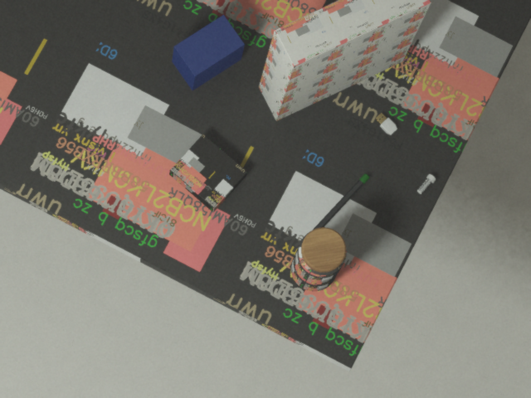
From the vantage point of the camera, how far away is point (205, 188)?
3.141 m

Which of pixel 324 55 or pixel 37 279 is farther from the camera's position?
pixel 37 279

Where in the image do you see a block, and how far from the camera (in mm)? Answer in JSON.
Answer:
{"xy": [207, 52], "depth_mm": 3136}

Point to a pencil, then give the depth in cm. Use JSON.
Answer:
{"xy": [343, 201], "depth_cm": 317.2}

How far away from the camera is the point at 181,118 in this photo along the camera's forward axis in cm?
319.0

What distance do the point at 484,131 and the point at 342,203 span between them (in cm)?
89.8

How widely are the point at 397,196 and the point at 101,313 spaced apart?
865 millimetres

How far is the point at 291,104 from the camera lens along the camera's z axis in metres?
3.141

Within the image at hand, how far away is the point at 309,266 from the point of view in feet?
9.901

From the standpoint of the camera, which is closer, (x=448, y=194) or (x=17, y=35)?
(x=17, y=35)

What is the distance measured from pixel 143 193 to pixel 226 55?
22.4cm

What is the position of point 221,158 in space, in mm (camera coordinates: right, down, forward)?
(-60, -56, 3153)

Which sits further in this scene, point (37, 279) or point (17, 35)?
point (37, 279)

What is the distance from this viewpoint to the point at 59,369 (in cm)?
386.4

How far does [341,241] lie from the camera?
9.914 ft

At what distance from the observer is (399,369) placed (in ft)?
12.825

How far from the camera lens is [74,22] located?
320.9 cm

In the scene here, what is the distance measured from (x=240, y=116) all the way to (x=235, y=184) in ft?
0.358

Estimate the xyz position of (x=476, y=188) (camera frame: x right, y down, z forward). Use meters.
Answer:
(0.370, -0.018, 3.991)
